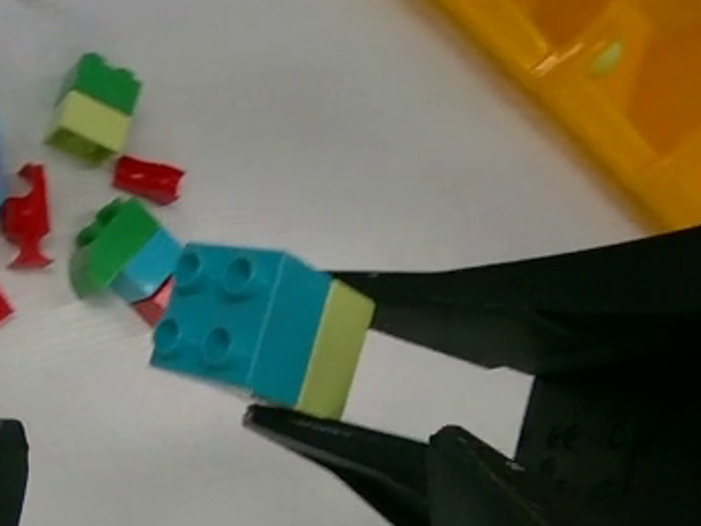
> Pushing it toward the image centre, which direction does the small green plastic brick at (125, 225) go: right or left?
Right.
> If a robot correctly reported which side of the pale yellow-green square plastic brick at (347, 314) the small green plastic brick at (125, 225) is on, what did it report, left or right?
Left.
